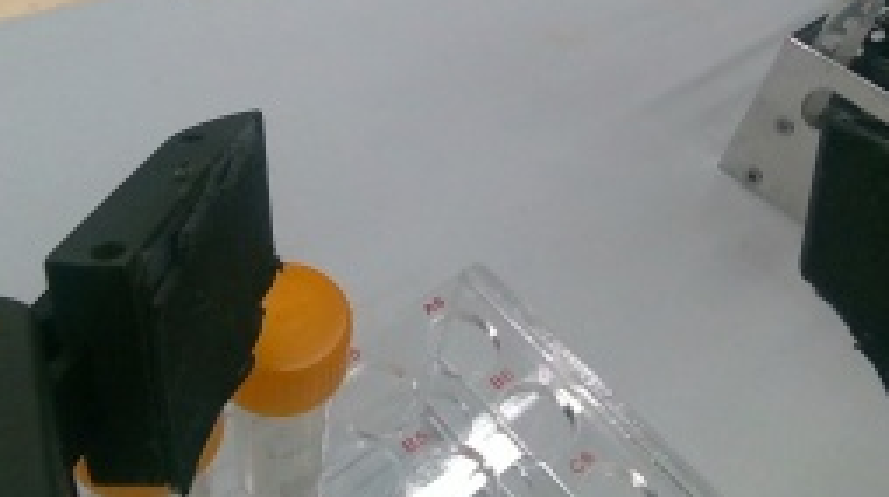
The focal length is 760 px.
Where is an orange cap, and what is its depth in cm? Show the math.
Position in the image: (295, 379)
Opposite edges: (280, 413), (324, 277)
Size in the image = sqrt((324 - 280)**2 + (413 - 277)**2) = 143 px
Actual size ~ 2.0 cm
Distance from the camera = focal length * actual size / size in the image = 760 * 2.0 / 143 = 10.6 cm
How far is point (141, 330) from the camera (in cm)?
6.7
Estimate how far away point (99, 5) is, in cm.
36.4
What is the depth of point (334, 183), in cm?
30.4
